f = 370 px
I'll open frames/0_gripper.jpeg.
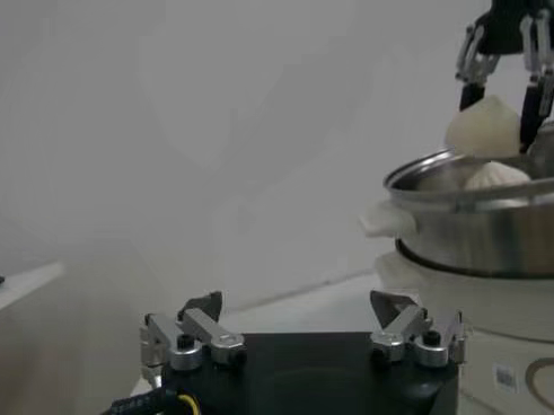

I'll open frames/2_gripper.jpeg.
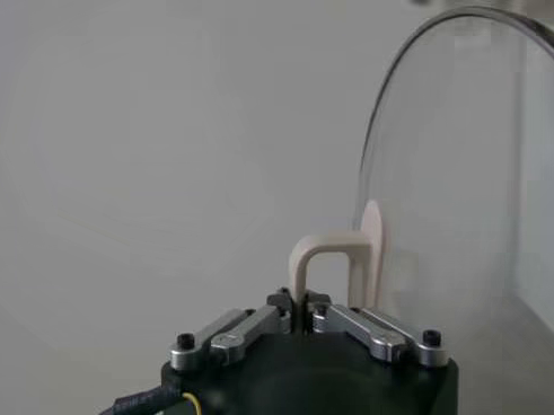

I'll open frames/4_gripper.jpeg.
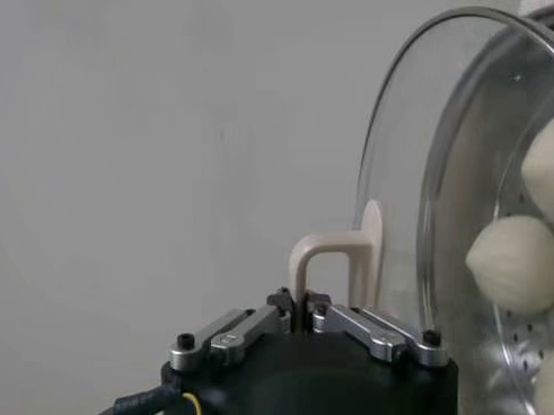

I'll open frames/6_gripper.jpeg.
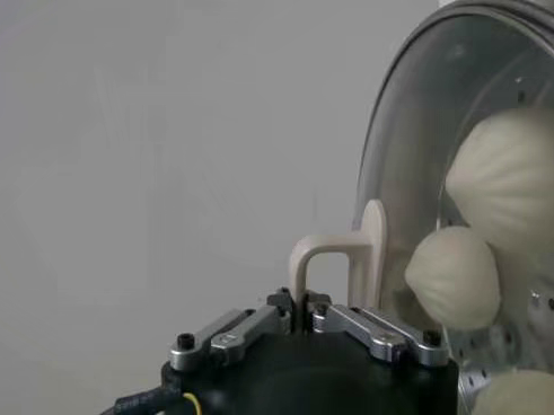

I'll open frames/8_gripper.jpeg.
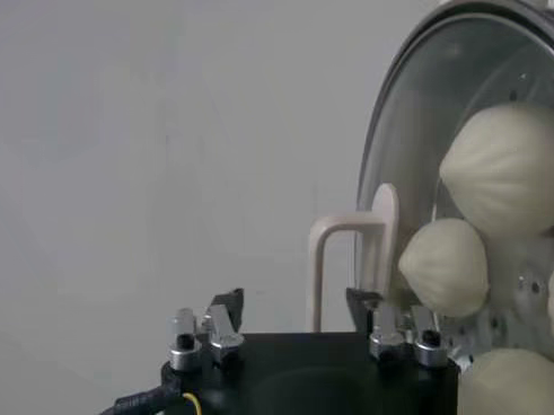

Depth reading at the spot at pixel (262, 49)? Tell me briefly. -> The spot at pixel (262, 49) sits 54.0 centimeters from the camera.
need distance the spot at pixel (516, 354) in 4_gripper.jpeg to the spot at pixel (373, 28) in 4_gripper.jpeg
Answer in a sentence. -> The spot at pixel (373, 28) in 4_gripper.jpeg lies at a distance from the spot at pixel (516, 354) in 4_gripper.jpeg of about 46.2 centimeters.
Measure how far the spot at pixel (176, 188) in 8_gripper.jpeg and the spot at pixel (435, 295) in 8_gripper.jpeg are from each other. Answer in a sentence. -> The straight-line distance between the spot at pixel (176, 188) in 8_gripper.jpeg and the spot at pixel (435, 295) in 8_gripper.jpeg is 39.3 centimeters.
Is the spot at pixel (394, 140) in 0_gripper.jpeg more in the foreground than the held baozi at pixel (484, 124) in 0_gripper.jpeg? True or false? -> false
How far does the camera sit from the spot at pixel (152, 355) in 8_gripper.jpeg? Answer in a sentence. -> The spot at pixel (152, 355) in 8_gripper.jpeg has a depth from the camera of 54.5 centimeters.
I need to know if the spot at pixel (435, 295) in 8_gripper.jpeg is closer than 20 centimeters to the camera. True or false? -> false
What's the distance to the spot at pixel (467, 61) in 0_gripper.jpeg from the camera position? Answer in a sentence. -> The camera's distance to the spot at pixel (467, 61) in 0_gripper.jpeg comes out to 38.1 centimeters.
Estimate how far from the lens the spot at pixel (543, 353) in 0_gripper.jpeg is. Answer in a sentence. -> The picture puts the spot at pixel (543, 353) in 0_gripper.jpeg at a depth of 28.5 centimeters.
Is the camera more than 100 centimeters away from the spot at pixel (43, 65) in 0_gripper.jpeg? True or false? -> false
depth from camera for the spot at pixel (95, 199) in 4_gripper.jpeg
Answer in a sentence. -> The picture puts the spot at pixel (95, 199) in 4_gripper.jpeg at a depth of 57.6 centimeters.
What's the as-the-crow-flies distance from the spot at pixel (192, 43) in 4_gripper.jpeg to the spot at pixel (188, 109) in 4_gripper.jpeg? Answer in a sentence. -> The spot at pixel (188, 109) in 4_gripper.jpeg lies at a distance from the spot at pixel (192, 43) in 4_gripper.jpeg of about 9.9 centimeters.
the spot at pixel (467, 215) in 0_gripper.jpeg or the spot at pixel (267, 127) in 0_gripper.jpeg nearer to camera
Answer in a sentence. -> In the depth comparison of the spot at pixel (467, 215) in 0_gripper.jpeg and the spot at pixel (267, 127) in 0_gripper.jpeg, the closer one is the spot at pixel (467, 215) in 0_gripper.jpeg.
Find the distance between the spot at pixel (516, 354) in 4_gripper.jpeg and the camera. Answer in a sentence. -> The camera depth at the spot at pixel (516, 354) in 4_gripper.jpeg is 31.4 centimeters.
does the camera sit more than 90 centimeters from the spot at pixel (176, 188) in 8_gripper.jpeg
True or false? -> false
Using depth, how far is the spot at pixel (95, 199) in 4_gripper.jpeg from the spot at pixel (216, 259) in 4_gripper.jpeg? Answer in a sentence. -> The straight-line distance between the spot at pixel (95, 199) in 4_gripper.jpeg and the spot at pixel (216, 259) in 4_gripper.jpeg is 21.2 centimeters.
